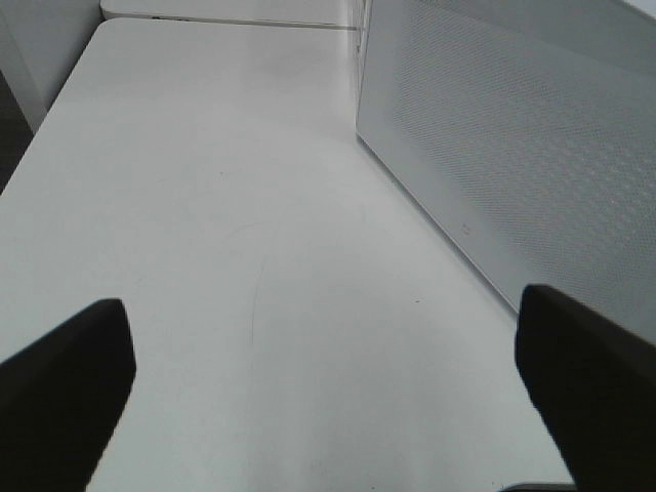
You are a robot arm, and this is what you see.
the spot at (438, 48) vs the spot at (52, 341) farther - The spot at (438, 48).
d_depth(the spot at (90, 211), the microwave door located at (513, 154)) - 12 centimetres.
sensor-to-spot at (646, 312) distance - 30 centimetres.
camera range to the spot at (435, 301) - 42 centimetres.
